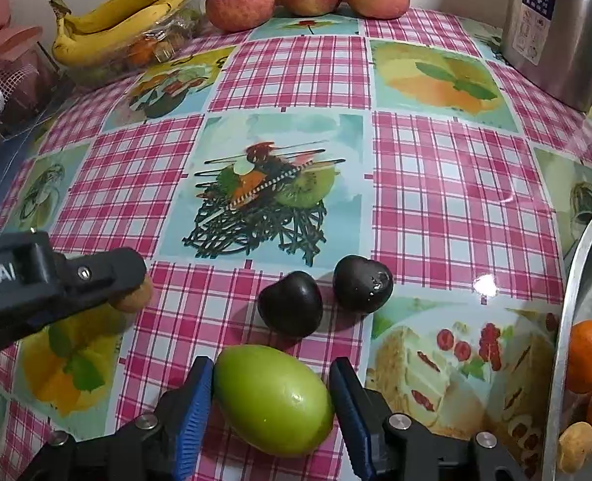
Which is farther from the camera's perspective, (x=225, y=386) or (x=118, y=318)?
(x=118, y=318)

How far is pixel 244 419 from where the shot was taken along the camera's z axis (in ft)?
0.288

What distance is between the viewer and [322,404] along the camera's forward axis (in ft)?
0.304

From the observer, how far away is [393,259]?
143 millimetres

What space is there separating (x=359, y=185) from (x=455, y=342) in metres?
0.095

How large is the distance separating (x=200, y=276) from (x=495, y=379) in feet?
0.521

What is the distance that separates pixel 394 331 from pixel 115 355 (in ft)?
0.486

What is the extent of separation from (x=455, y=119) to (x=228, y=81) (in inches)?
7.01

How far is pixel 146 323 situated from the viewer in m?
0.145

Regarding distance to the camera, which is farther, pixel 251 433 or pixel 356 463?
pixel 251 433

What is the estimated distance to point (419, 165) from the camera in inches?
6.52

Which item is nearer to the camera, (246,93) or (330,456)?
(330,456)

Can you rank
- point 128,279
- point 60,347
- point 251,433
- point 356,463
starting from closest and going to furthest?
point 356,463, point 251,433, point 128,279, point 60,347

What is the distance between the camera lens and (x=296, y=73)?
8.62 inches

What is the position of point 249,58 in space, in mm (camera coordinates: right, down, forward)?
(-38, -170, 243)

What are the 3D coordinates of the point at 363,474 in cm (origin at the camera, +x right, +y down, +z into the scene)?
(1.9, 5.9, 6.0)

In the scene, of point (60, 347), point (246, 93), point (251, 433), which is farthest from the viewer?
point (246, 93)

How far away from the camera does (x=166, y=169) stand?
194 millimetres

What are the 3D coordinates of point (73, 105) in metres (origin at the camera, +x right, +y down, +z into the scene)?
(-0.280, -0.192, 0.290)

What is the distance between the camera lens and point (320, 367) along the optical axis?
0.411 feet

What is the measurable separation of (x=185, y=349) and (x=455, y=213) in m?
0.159

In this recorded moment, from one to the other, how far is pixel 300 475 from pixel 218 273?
107mm

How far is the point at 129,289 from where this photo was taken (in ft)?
0.373
